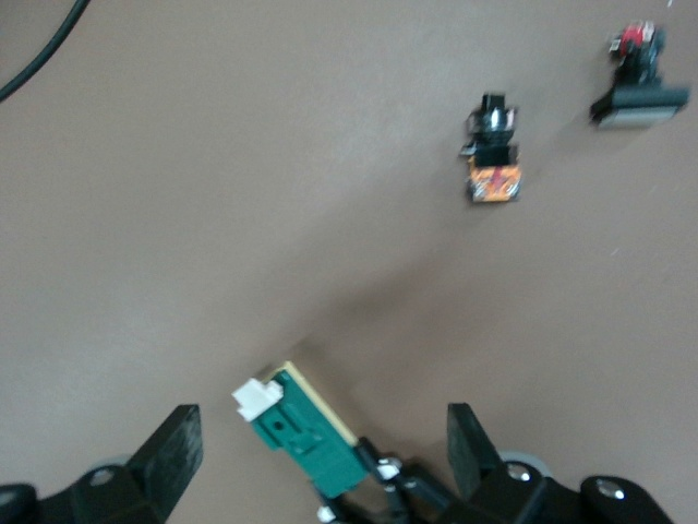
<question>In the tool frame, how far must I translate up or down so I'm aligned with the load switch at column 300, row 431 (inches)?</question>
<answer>Down 3.8 inches</answer>
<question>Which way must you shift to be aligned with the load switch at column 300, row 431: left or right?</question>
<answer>Left</answer>
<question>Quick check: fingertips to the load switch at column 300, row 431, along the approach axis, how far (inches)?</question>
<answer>Approx. 6.7 inches</answer>
